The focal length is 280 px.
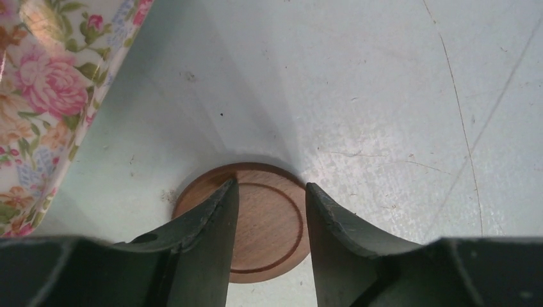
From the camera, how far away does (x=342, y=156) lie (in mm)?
159

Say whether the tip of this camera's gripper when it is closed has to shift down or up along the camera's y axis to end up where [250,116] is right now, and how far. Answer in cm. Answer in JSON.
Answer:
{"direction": "up", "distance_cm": 3.7}

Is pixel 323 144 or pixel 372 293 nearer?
pixel 372 293

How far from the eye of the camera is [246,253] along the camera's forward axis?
0.18m

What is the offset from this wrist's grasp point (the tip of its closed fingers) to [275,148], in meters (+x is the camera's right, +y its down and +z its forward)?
(0.004, -0.021, 0.003)

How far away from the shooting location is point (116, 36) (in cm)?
11.7

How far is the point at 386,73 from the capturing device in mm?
140

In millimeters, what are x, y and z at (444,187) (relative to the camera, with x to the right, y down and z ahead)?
(110, 21, 176)

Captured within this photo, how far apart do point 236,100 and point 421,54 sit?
0.315 ft

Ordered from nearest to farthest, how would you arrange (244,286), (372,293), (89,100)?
(372,293), (89,100), (244,286)

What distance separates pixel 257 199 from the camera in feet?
0.53

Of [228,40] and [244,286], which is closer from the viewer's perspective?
[228,40]

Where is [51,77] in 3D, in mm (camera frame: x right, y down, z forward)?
(-100, -34, 123)

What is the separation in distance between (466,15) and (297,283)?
0.632ft

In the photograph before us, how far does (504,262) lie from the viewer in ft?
0.11

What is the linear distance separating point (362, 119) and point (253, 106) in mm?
60

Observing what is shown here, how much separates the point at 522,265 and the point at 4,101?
18.2cm

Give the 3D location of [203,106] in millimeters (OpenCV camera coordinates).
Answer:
(-35, -24, 139)

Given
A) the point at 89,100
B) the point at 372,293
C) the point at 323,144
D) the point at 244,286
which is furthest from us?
the point at 244,286

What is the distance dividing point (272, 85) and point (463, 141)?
4.70 inches

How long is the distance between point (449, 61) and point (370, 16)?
50mm

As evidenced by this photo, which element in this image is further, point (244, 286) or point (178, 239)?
point (244, 286)

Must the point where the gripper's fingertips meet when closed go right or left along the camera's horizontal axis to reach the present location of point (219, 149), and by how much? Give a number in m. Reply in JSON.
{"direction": "left", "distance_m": 0.027}

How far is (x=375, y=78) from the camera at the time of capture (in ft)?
0.46

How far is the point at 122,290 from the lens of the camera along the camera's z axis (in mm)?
46

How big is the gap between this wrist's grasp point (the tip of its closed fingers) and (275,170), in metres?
0.01

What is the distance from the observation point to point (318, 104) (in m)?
0.14
